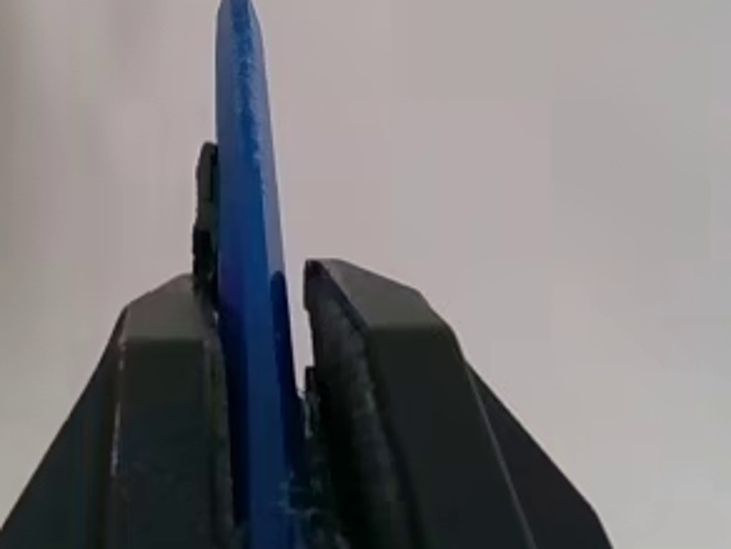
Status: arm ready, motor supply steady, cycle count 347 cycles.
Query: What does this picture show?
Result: It shows a close-up of a dark two-fingered gripper with a slim blue object between its fingers, against a plain pale background.
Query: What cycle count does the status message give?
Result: 347 cycles
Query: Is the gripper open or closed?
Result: It is mostly closed, with its fingers close around an object.
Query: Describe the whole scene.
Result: Two dark gripper fingers reach up from the bottom of the view, with a long, slim blue object between them. The background is a plain, pale, slightly pinkish-grey surface. Nothing else stands out in the view.
Query: depth from camera for the slim dark-blue pen-shaped cutter at [249, 246]
Result: 87 mm.
Query: Report the depth value at the spot at pixel [226, 246].
Result: 88 mm.
